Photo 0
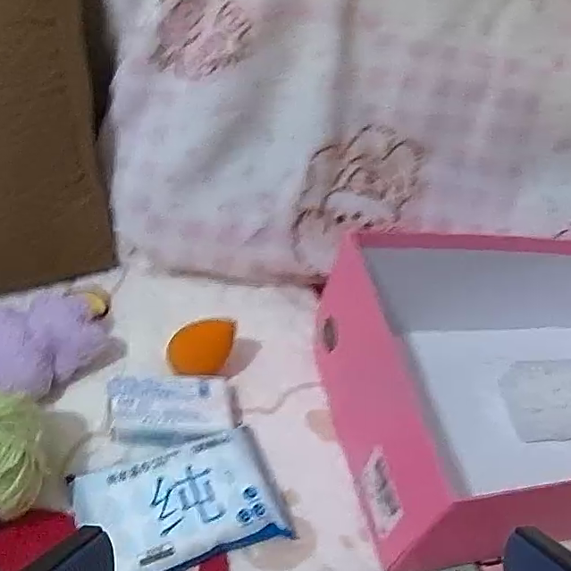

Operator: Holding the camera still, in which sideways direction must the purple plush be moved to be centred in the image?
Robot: right
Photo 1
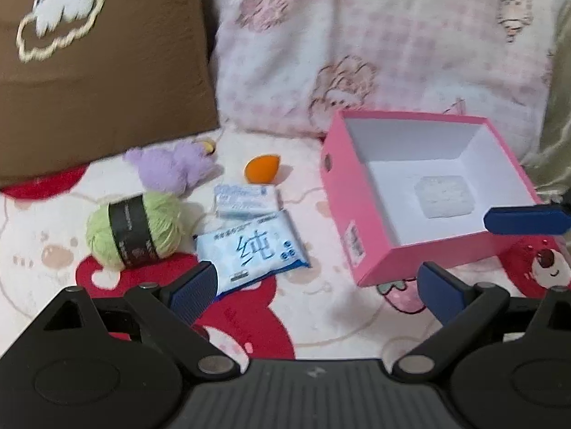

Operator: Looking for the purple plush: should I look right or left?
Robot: left
